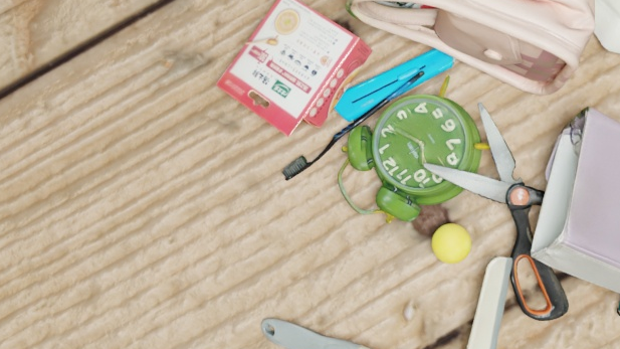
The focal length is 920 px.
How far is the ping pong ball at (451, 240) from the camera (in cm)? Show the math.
Edges: (430, 243), (472, 243)
Real size across the view ≈ 4.2 cm
Size in the image = 472 − 430 = 42 px
Distance from the camera = focal length × real size / size in the image = 920 × 4.2 / 42 = 92.0 cm
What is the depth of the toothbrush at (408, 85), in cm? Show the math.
Edges: (283, 176), (422, 77)
Real size across the view ≈ 18.2 cm
Size in the image = √((422 − 283)² + (176 − 77)²) = 171 px
Distance from the camera = focal length × real size / size in the image = 920 × 18.2 / 171 = 97.9 cm
